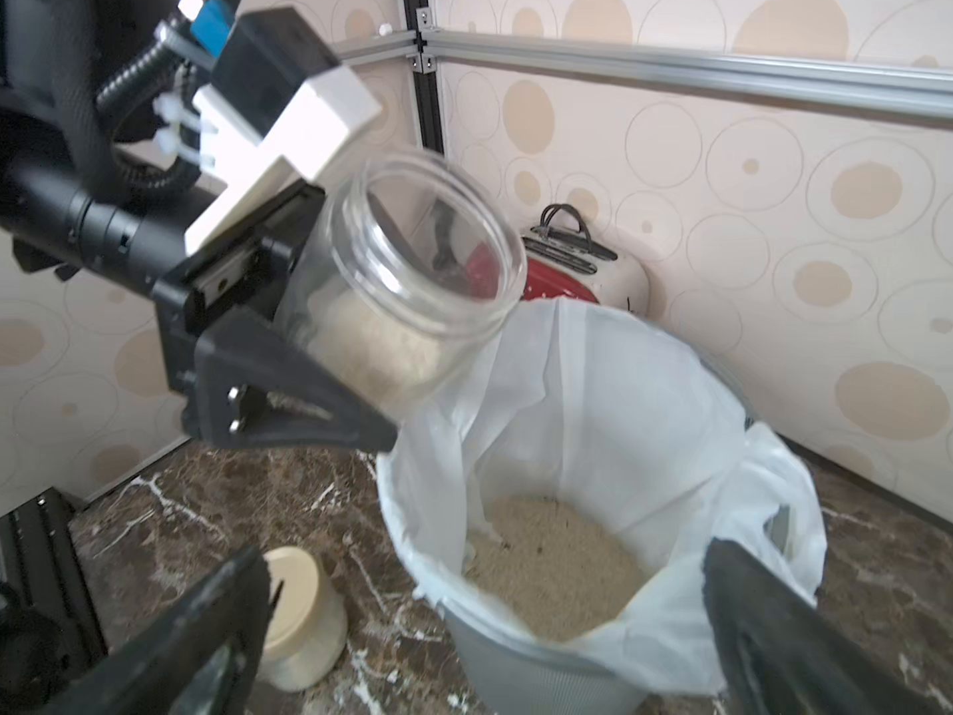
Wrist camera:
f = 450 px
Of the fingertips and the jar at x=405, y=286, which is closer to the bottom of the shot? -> the fingertips
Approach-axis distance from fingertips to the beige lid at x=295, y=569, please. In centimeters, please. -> 20.4 centimeters
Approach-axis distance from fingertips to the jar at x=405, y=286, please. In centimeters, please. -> 7.0 centimeters
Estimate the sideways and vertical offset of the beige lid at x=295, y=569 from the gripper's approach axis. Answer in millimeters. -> 177 millimeters left, 290 millimeters down
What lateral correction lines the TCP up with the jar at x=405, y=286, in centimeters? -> 2.7 centimeters left
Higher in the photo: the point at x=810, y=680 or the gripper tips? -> the gripper tips
